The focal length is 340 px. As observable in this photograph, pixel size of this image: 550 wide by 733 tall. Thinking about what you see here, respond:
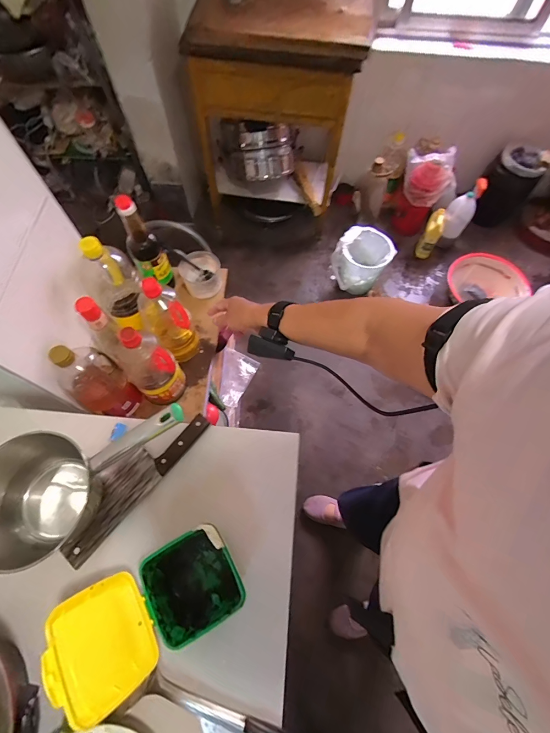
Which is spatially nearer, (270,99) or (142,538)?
(142,538)

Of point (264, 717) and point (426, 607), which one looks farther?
point (264, 717)

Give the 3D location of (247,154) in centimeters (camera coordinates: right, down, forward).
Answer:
(-11.8, -90.5, 143.3)

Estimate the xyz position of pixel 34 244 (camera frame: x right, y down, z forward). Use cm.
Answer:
(-41.6, -21.2, 58.2)

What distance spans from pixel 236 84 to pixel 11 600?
65.84 inches

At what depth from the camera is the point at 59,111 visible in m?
1.415

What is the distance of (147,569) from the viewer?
0.462 m

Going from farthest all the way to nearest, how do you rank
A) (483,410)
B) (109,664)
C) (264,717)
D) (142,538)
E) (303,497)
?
(303,497) > (142,538) > (264,717) > (109,664) > (483,410)

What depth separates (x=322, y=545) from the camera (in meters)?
1.117

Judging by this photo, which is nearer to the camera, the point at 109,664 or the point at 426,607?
the point at 426,607

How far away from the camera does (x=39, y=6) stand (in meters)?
1.006

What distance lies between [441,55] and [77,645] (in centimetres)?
209.6

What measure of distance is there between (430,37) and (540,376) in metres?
1.848

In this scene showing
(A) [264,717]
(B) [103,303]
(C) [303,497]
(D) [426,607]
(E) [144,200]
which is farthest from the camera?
(E) [144,200]

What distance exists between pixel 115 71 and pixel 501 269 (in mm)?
1663

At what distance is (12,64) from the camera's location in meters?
1.301

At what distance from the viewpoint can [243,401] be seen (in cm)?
137.1

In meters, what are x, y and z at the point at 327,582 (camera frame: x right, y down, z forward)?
(0.169, 0.695, 1.081)

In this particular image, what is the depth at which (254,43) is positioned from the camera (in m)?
1.114

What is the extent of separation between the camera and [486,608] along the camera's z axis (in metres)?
0.209

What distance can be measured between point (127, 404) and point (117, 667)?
1.466ft

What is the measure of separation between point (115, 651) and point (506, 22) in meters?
2.066

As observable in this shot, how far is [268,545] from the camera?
0.535m
